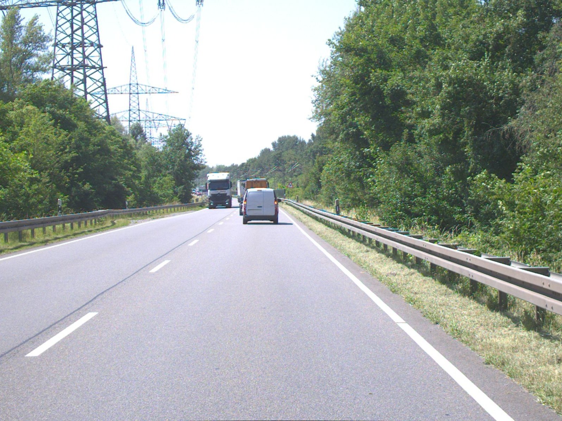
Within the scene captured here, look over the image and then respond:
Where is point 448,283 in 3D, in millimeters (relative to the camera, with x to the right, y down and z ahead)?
(2559, 1117, 18374)

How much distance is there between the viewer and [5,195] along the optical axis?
5299 cm

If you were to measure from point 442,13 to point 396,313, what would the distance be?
4262 centimetres

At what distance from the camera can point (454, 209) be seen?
138 ft

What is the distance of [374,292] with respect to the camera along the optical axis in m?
18.1

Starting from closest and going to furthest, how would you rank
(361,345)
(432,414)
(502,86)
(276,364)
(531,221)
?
(432,414) → (276,364) → (361,345) → (531,221) → (502,86)

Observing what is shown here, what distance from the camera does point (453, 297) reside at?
16.3 m

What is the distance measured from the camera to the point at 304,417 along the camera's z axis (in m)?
8.21

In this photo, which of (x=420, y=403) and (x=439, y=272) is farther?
(x=439, y=272)

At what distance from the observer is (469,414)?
8.28 metres

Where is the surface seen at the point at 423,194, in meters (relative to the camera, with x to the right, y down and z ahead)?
(5.14, -0.57, 43.46)

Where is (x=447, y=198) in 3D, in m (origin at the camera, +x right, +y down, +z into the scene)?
(5.84, -0.42, 42.25)

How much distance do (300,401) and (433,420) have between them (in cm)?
113

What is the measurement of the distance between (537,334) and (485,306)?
8.68 ft

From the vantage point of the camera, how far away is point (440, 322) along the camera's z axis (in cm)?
1383

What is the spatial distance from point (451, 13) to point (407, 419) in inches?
1841

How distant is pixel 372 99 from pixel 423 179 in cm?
1255

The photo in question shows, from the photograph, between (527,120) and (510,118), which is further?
(510,118)

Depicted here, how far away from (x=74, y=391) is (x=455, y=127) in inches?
1169

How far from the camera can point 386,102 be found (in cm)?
5474

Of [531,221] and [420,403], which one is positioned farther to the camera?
[531,221]

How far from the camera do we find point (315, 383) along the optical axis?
31.3 ft

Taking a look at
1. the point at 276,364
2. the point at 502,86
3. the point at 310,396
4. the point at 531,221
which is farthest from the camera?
the point at 502,86
